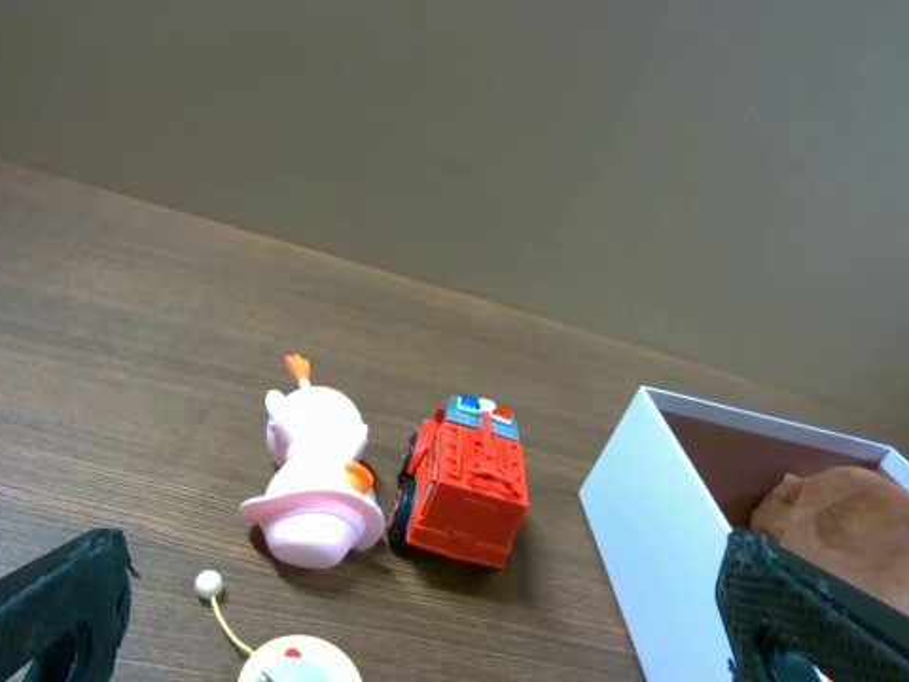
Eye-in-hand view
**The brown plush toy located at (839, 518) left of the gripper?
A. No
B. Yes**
A. No

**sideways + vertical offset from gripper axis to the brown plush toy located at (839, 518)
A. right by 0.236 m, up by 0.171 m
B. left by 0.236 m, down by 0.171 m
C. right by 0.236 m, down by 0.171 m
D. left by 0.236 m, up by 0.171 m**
C. right by 0.236 m, down by 0.171 m

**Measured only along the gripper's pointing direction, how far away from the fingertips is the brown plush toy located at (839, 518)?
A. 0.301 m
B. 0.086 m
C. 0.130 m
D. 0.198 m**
D. 0.198 m

